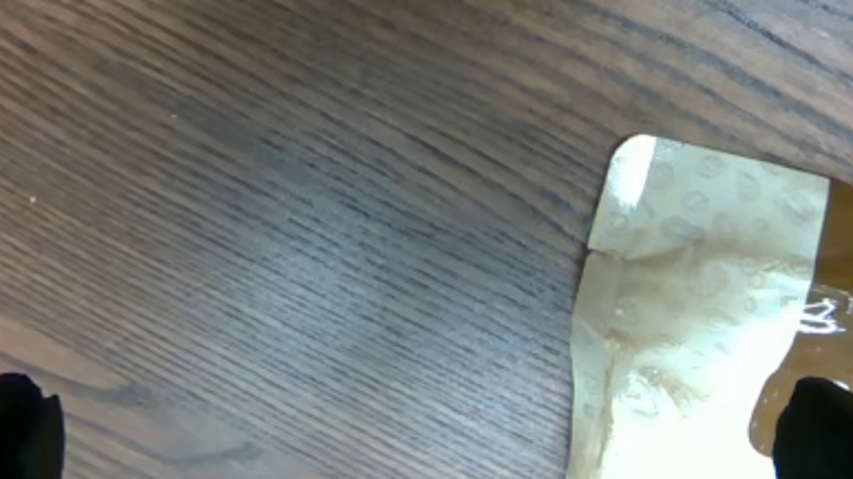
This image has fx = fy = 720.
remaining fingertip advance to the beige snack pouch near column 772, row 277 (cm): 6
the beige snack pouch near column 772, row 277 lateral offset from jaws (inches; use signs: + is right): +3
